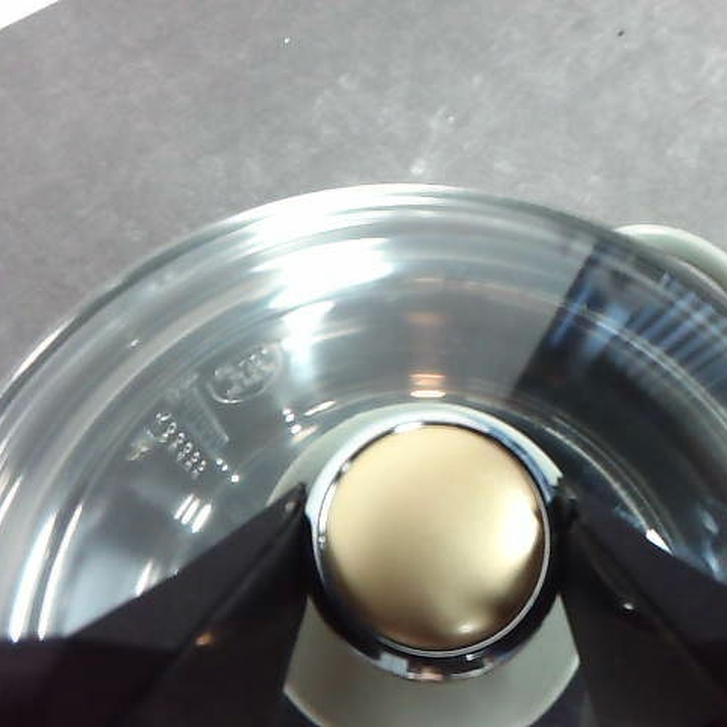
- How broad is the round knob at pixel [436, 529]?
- Approximately 3.4 centimeters.
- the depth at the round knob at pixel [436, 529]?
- Roughly 10.6 centimeters from the viewpoint.
